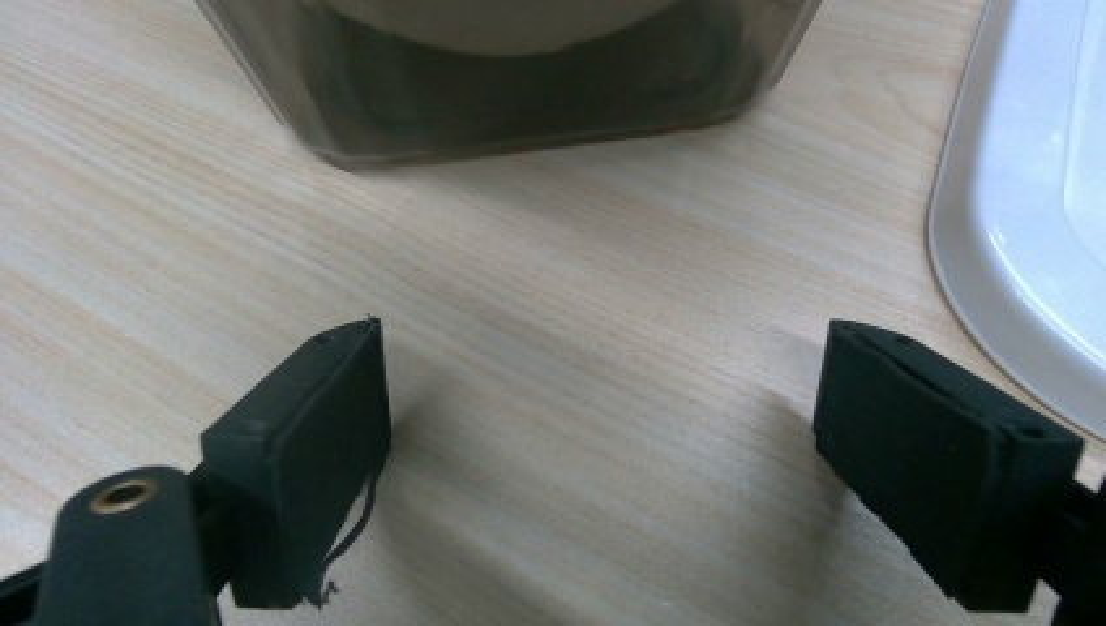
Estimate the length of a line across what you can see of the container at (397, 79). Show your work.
True size ≈ 11.3 cm
Opposite edges: (256, 83), (770, 83)
Size in the image = 770 − 256 = 514 px
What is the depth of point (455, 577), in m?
0.092
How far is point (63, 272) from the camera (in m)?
0.122
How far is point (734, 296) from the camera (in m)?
0.117
